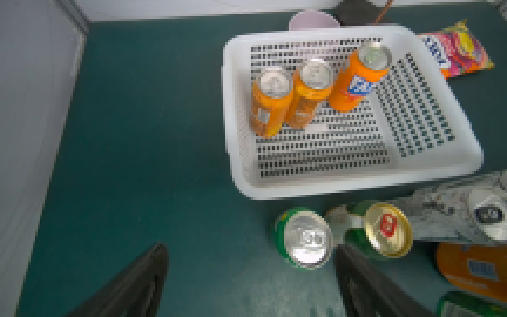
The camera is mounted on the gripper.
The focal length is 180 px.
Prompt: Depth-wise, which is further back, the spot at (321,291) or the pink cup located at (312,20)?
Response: the pink cup located at (312,20)

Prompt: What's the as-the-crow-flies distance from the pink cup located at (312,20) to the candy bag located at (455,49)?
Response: 33 cm

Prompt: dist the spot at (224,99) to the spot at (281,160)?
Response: 15 cm

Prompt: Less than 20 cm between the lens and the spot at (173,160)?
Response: no

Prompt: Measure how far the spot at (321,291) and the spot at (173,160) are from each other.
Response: 33 cm

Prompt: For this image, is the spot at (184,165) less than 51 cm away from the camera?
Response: yes

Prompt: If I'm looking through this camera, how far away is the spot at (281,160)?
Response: 34 cm

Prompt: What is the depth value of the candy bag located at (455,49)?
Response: 40 cm

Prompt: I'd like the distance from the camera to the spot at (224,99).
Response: 27 cm

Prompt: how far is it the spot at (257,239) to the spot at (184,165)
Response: 18 cm

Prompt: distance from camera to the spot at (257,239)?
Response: 30 cm

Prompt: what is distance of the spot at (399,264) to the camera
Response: 29 cm

